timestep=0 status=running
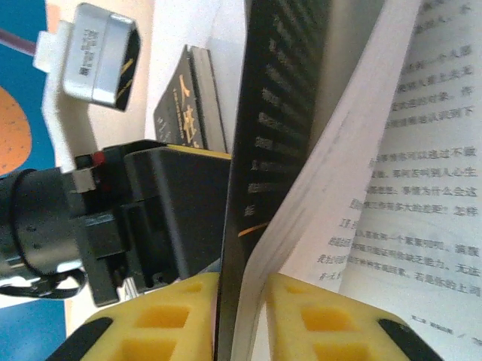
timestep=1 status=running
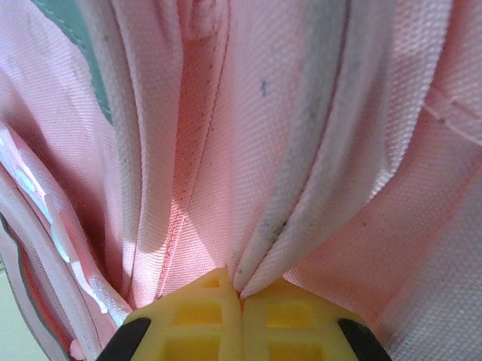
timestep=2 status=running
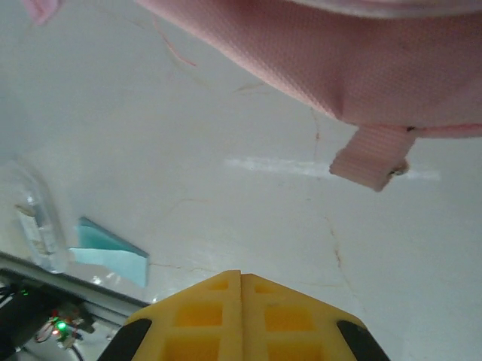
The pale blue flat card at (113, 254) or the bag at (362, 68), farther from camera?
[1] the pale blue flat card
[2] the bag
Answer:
1
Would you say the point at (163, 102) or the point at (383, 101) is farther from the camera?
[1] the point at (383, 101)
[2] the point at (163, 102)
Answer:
2
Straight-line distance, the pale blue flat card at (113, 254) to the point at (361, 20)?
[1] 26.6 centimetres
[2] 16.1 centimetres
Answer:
1
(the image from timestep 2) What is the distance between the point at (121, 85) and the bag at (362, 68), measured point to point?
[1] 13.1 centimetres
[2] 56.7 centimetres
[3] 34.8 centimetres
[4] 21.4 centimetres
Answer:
1
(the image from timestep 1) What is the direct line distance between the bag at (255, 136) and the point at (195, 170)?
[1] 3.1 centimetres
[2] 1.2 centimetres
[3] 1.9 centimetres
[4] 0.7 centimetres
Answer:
1
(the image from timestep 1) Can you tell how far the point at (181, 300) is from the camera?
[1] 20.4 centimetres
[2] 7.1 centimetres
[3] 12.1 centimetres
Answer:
2
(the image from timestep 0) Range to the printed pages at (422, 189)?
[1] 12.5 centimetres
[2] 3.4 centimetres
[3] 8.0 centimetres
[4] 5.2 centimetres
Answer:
1
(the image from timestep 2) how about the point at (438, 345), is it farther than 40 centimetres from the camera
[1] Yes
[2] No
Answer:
2
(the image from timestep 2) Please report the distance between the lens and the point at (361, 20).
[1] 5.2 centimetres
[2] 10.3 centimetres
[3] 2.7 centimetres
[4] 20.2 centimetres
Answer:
2
